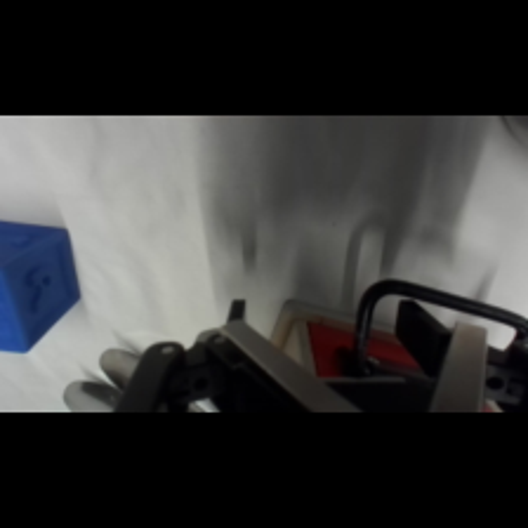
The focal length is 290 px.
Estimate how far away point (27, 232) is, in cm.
16.7
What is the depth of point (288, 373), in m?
0.082
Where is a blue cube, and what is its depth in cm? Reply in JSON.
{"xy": [31, 284], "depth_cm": 15.4}
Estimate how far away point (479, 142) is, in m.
0.148
